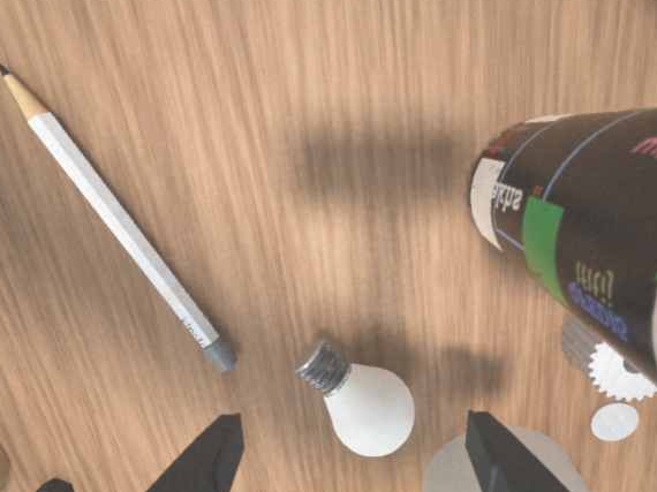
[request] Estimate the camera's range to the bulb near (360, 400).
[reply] 0.149 meters.
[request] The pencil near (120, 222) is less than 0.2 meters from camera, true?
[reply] Yes.
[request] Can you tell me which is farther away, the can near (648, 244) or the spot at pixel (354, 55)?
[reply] The spot at pixel (354, 55).
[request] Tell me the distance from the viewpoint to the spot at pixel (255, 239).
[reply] 0.164 meters.
